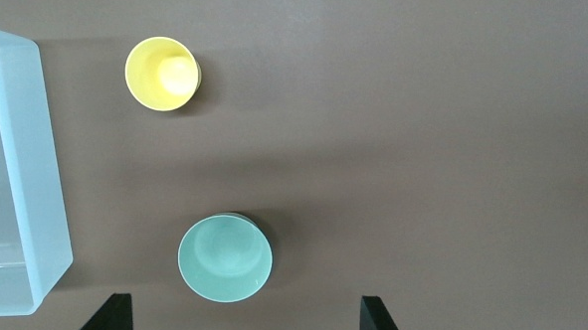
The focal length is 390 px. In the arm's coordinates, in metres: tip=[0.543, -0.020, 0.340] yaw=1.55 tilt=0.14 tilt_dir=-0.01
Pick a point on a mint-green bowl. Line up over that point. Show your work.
Mint-green bowl: pixel (224, 250)
Going straight down, the gripper lands at: (264, 143)
Offset right in the picture ≈ -0.059 m
Offset up in the picture ≈ -0.152 m
Picture right, in the arm's axes = (cos(yaw), sin(yaw)) = (cos(1.55), sin(1.55)) = (0.021, 1.000)
Picture up, in the arm's axes = (-sin(yaw), cos(yaw)) = (-1.000, 0.021)
Move = offset right × picture right + offset up × picture up = -0.059 × (0.021, 1.000) + (-0.152) × (-1.000, 0.021) = (0.151, -0.062) m
New position = tip + move = (0.543, -0.020) + (0.151, -0.062) = (0.694, -0.082) m
Distance to move = √(0.151² + (-0.062)²) = 0.163 m
Already lined up (within 0.02 m)? 0.163 ≥ 0.02, so no
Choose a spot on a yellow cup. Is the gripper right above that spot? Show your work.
Yellow cup: pixel (162, 68)
Going straight down, the gripper lands at: (264, 143)
Offset right in the picture ≈ -0.123 m
Offset up in the picture ≈ 0.099 m
Picture right, in the arm's axes = (cos(yaw), sin(yaw)) = (cos(1.55), sin(1.55)) = (0.021, 1.000)
Picture up, in the arm's axes = (-sin(yaw), cos(yaw)) = (-1.000, 0.021)
Move = offset right × picture right + offset up × picture up = -0.123 × (0.021, 1.000) + 0.099 × (-1.000, 0.021) = (-0.102, -0.121) m
New position = tip + move = (0.543, -0.020) + (-0.102, -0.121) = (0.441, -0.141) m
Distance to move = √((-0.102)² + (-0.121)²) = 0.158 m
Lined up (within 0.02 m)? 0.158 ≥ 0.02, so no
